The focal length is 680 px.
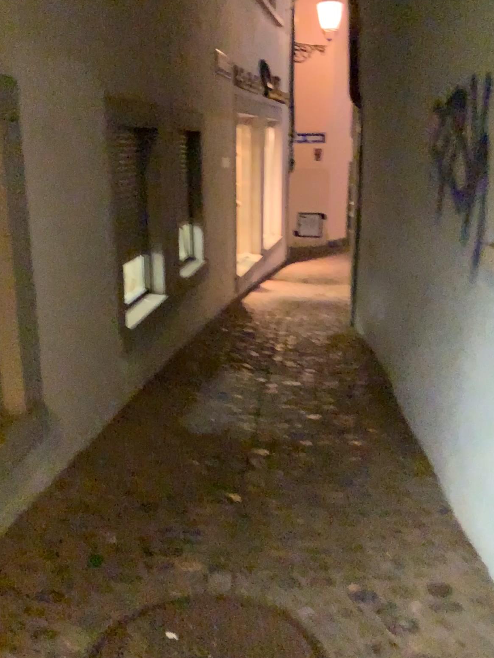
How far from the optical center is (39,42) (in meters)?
2.63

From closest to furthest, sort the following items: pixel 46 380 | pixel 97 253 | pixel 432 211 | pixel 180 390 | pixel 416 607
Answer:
pixel 416 607
pixel 46 380
pixel 97 253
pixel 432 211
pixel 180 390

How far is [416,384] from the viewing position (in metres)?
3.97

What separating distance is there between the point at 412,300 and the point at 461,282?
1204 millimetres

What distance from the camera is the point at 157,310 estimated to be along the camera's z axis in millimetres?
4490

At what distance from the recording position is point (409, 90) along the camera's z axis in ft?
13.7

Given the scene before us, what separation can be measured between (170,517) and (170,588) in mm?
479

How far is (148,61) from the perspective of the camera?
408cm

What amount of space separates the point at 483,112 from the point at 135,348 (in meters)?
2.34

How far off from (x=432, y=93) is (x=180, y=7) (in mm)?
2086

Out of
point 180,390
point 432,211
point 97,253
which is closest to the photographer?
point 97,253

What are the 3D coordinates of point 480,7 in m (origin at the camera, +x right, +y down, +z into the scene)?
(0.93, -1.28, 2.66)

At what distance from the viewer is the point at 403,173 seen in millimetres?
4499

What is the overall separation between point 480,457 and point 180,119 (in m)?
3.32

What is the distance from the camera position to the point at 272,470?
3308 millimetres

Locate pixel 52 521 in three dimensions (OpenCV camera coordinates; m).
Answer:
(-0.78, 0.77, 2.74)

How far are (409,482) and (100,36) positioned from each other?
2601 millimetres

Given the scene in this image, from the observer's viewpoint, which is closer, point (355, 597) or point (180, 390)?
point (355, 597)

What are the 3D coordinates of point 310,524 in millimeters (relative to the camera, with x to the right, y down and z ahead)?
(262, 801, 2801)

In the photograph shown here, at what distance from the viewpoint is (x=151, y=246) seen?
14.2 ft

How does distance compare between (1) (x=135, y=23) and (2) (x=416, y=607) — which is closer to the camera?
(2) (x=416, y=607)

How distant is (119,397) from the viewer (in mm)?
3868

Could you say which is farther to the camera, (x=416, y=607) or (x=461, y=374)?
(x=461, y=374)
